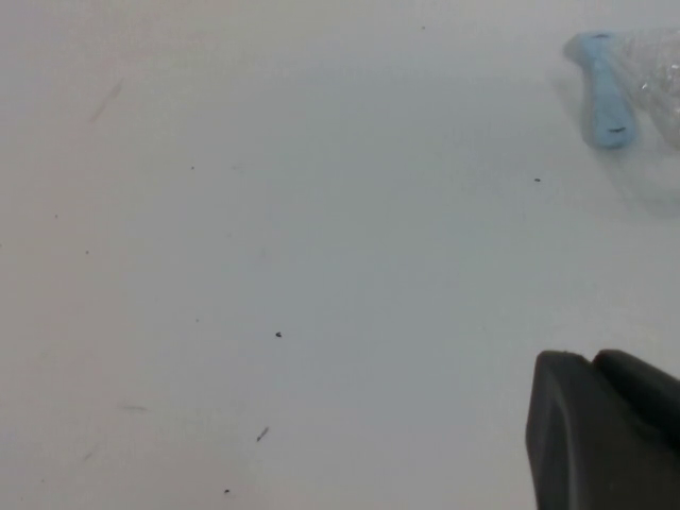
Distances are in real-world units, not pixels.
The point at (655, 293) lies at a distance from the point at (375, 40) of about 28.2 cm.
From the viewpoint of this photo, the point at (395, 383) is 29.0 cm away.
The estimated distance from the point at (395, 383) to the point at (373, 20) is 32.3 cm.
